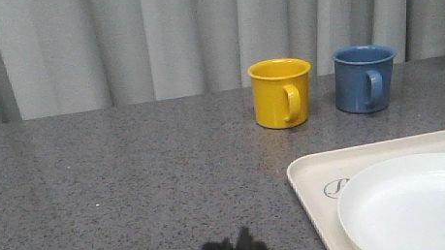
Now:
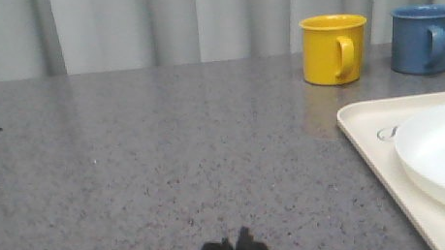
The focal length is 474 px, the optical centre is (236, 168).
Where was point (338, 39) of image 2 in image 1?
[285, 88]
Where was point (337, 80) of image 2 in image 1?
[287, 124]
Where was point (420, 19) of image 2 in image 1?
[359, 65]
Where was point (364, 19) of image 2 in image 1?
[308, 66]
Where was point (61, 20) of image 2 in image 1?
[12, 67]
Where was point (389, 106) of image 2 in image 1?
[334, 156]
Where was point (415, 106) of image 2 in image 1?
[357, 155]
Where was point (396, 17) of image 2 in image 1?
[337, 61]
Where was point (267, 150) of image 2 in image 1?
[223, 212]
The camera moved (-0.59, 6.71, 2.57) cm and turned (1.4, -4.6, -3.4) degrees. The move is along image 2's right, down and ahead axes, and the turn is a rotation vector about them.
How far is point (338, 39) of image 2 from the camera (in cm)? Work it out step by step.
In image 1: (285, 88)
Lens distortion: small
Corrected for the turn = (285, 88) rotated by (-1.4, 4.6, 3.4) degrees = (328, 103)
Disparity in y = 103 - 39 = 64 px
Pixels from centre = 103 - 168 = -65 px
Depth = (focal length * move down - pixels from centre * move ahead) / disparity = (474 * 6.71 - (-65) * 2.57) / 64 = (3180.54 - (-167.05)) / 64 = 3347.59 / 64 = 52.3 cm
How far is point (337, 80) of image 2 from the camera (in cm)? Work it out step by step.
In image 1: (287, 124)
Lens distortion: small
Corrected for the turn = (287, 124) rotated by (-1.4, 4.6, 3.4) degrees = (328, 139)
Disparity in y = 139 - 80 = 59 px
Pixels from centre = 139 - 168 = -29 px
Depth = (focal length * move down - pixels from centre * move ahead) / disparity = (474 * 6.71 - (-29) * 2.57) / 59 = (3180.54 - (-74.53)) / 59 = 3255.07 / 59 = 55.2 cm
